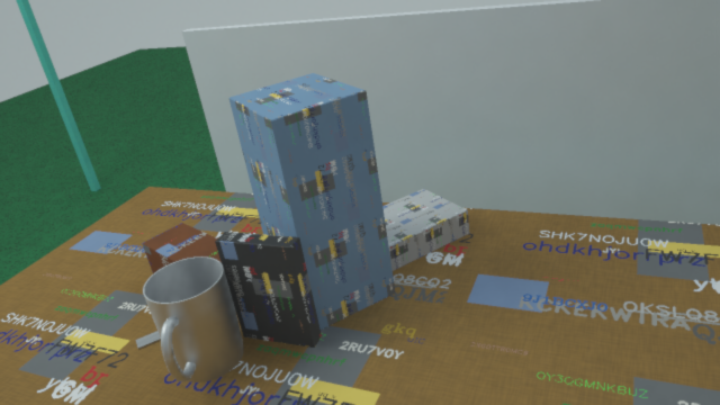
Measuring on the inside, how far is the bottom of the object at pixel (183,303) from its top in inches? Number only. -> 4
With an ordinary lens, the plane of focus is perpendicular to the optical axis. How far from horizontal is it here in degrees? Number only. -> 63
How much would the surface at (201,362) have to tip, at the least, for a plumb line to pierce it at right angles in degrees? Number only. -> 87
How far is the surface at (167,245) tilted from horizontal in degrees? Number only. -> 0
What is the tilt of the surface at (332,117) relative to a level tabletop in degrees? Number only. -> 90
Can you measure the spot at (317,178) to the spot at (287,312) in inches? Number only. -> 6
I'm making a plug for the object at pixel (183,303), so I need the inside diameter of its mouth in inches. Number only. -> 3
